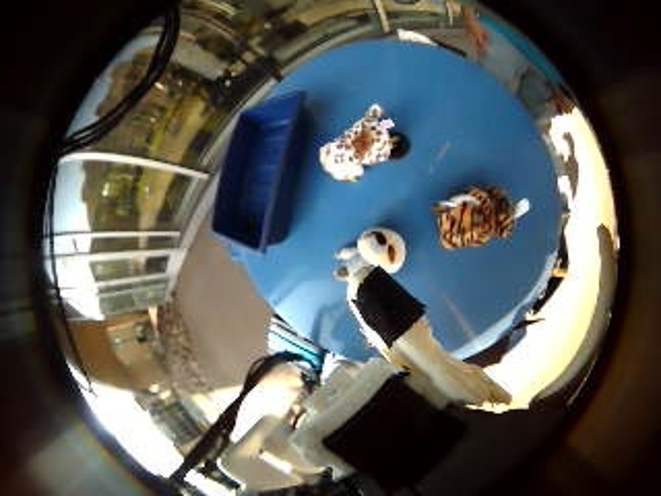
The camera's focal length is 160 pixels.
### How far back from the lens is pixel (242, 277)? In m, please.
1.520 m

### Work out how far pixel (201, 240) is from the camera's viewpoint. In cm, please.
185.8 cm

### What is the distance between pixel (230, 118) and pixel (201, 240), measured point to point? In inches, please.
64.8 in

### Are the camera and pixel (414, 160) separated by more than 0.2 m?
yep

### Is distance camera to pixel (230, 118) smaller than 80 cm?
nope

